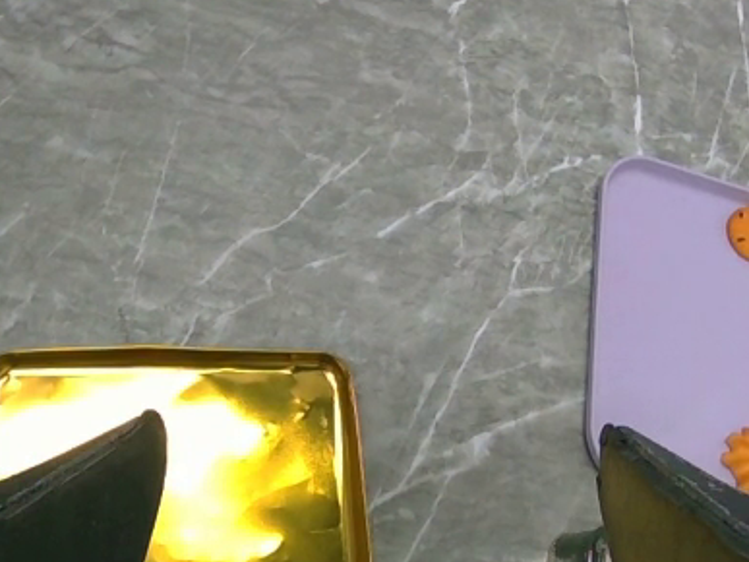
tool tip to the lilac tray @ (711, 343), distance please approximately 37.8 centimeters
